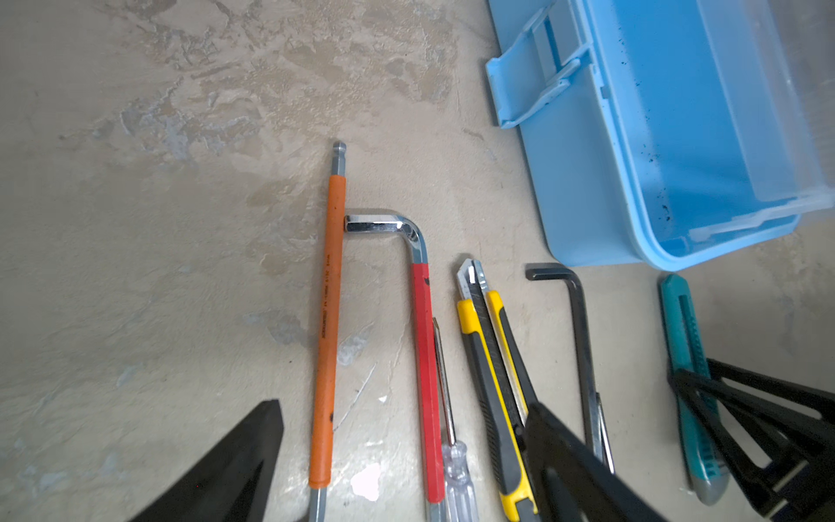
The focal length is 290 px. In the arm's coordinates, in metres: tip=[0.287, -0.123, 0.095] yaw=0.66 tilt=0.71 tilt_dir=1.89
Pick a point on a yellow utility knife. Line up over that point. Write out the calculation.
Yellow utility knife: at (502, 383)
Where the gripper would land: (360, 374)
Gap right in the image ≈ 0.087 m
Gap up in the image ≈ -0.008 m
Image right, in the arm's axes = (cos(yaw), sin(yaw)) = (cos(0.66), sin(0.66)) = (0.790, 0.613)
Image up, in the arm's axes = (-sin(yaw), cos(yaw)) = (-0.613, 0.790)
Move = gap right · image right + gap up · image up = 0.087 · (0.790, 0.613) + (-0.008) · (-0.613, 0.790) = (0.074, 0.047) m
New position = tip + move = (0.287, -0.123) + (0.074, 0.047) = (0.361, -0.076) m
Length of the move = √(0.074² + 0.047²) = 0.088 m
Lined up already (within 0.02 m)? 0.088 ≥ 0.02, so no
